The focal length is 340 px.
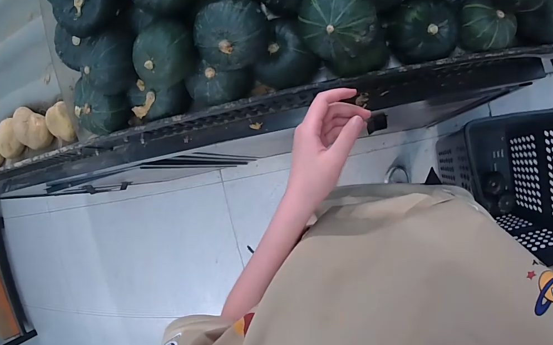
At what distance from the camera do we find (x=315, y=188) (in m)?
0.335

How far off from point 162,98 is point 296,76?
0.648 ft

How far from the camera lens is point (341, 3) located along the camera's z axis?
0.331 m

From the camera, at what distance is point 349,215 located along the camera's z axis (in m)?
0.391

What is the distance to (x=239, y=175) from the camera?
1521 mm

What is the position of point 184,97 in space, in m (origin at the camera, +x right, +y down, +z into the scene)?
(-0.141, -0.106, 0.491)

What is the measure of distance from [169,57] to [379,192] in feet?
1.130

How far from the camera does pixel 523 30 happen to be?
1.214 ft

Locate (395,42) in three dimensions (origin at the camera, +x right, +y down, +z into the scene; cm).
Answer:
(15.2, -17.1, 40.7)

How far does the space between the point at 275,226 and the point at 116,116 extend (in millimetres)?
300

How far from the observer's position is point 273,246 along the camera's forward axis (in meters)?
0.368

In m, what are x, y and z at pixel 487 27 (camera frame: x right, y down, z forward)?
(0.276, -0.194, 0.364)

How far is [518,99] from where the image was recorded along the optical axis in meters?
1.270

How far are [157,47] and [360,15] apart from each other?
0.780ft

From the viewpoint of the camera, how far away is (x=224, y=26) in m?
0.348

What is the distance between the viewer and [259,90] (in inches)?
19.22
